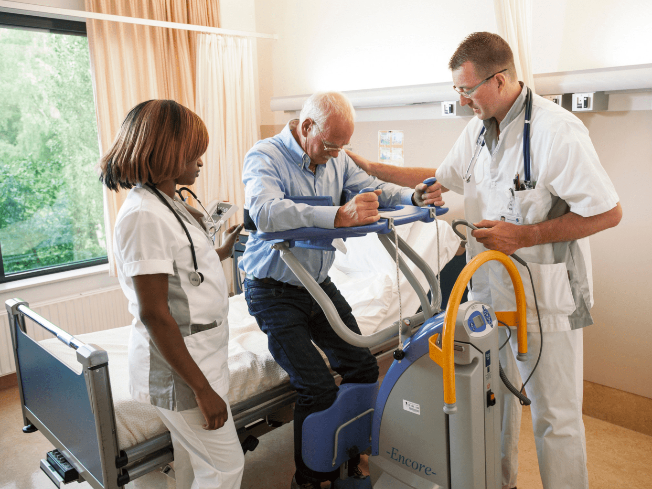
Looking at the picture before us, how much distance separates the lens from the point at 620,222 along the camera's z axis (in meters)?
2.62

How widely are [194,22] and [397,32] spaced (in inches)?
62.3

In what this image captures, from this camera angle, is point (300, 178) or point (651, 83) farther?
point (651, 83)

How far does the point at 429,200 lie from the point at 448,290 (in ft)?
4.86

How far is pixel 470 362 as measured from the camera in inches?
61.4

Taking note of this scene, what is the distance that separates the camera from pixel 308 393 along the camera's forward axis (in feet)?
6.26

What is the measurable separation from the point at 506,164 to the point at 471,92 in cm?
29

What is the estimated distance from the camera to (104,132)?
3522 millimetres

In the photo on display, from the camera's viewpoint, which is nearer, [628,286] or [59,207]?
[628,286]

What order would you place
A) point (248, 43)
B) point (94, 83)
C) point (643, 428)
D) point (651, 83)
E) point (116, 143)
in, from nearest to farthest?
1. point (116, 143)
2. point (651, 83)
3. point (643, 428)
4. point (94, 83)
5. point (248, 43)

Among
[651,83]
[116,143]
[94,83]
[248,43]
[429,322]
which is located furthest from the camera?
[248,43]

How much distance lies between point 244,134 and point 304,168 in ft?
8.17

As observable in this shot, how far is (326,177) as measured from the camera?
199cm

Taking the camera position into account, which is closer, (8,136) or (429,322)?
(429,322)

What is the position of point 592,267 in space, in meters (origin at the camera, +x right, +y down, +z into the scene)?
(1.46, 0.13, 2.76)

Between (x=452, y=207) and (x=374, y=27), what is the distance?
1.41 m

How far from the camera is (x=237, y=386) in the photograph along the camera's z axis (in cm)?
204

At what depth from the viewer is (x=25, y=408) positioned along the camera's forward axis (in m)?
2.25

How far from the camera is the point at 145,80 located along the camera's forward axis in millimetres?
3739

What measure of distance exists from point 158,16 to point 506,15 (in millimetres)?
2476

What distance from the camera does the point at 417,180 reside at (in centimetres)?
232

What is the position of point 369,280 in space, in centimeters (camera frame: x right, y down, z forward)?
(25, 21, 293)

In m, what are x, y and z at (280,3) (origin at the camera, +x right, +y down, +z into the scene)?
(-0.38, -2.03, 4.28)
